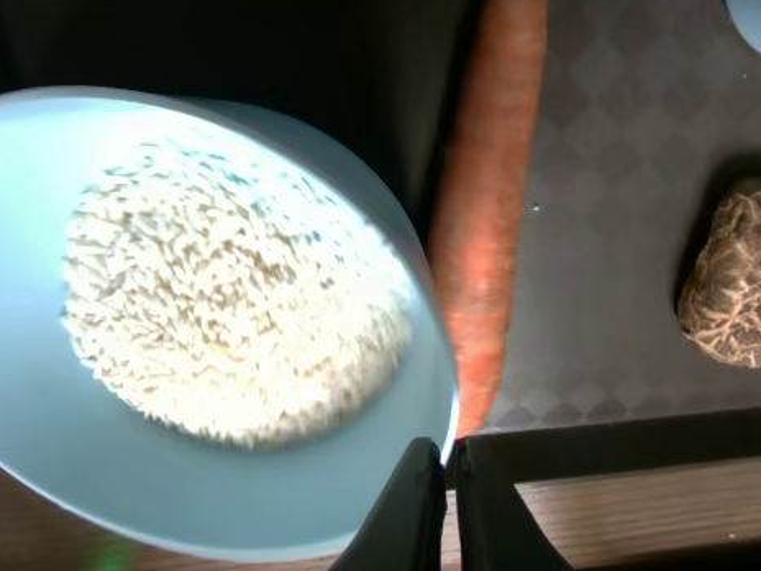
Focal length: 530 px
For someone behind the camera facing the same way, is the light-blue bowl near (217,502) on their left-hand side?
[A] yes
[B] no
A
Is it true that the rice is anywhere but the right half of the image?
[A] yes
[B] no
A
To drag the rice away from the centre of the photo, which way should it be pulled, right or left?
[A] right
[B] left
B
